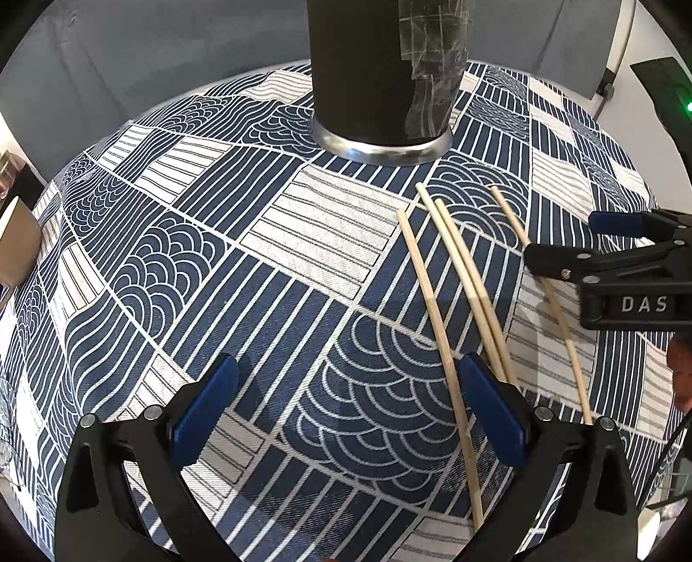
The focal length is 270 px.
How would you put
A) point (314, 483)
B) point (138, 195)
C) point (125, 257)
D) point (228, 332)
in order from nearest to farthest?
point (314, 483), point (228, 332), point (125, 257), point (138, 195)

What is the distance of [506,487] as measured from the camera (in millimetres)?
83

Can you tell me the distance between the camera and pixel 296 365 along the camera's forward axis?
0.12 metres

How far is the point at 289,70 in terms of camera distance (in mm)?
257

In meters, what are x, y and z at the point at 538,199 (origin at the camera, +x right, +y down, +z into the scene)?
(0.147, -0.062, 0.161)

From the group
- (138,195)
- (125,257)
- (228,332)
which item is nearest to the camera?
(228,332)

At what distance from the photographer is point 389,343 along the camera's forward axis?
0.389ft

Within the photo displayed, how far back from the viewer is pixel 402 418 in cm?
10.4

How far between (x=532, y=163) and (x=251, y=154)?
23.8cm

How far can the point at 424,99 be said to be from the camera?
0.13m

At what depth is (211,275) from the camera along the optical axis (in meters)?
0.14

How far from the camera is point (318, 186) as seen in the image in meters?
0.16

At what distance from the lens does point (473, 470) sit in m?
0.09

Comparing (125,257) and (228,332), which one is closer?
(228,332)

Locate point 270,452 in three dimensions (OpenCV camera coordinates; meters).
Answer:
(-0.033, 0.074, 0.097)

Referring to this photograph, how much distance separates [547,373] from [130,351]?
231 millimetres

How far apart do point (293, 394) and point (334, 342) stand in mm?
30

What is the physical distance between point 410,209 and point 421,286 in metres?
0.05

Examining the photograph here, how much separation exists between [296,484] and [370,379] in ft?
0.19

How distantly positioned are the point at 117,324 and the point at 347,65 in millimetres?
206

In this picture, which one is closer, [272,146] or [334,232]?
[334,232]

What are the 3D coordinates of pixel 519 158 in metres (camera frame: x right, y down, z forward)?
(0.151, -0.107, 0.182)
